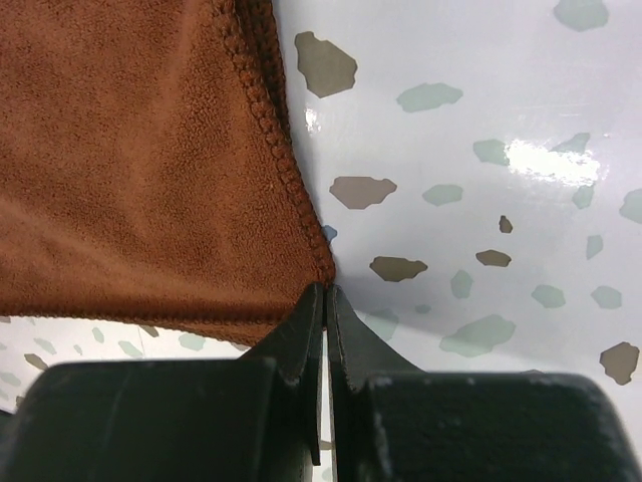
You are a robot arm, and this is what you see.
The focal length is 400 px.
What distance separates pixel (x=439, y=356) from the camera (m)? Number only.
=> 0.154
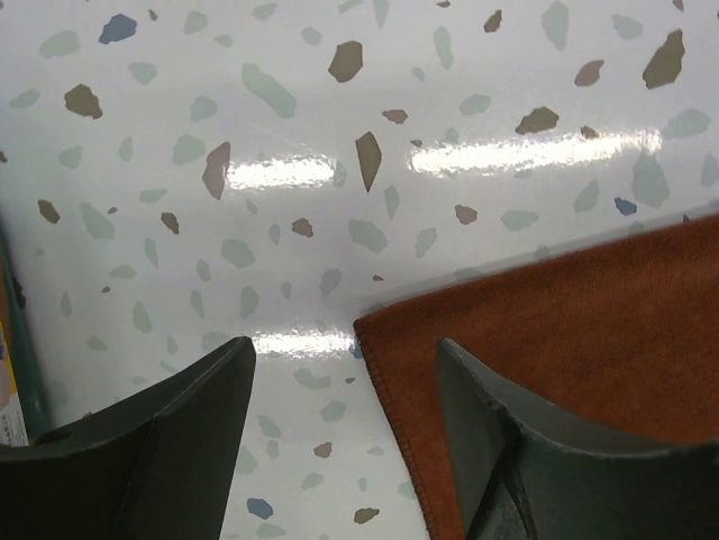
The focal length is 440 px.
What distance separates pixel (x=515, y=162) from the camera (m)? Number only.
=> 0.202
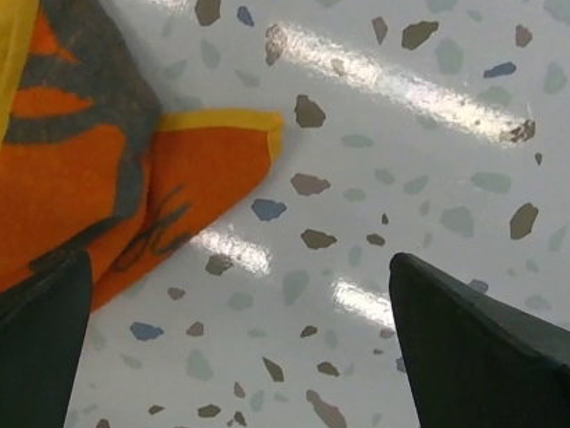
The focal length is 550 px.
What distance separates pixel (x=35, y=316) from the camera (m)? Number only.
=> 0.105
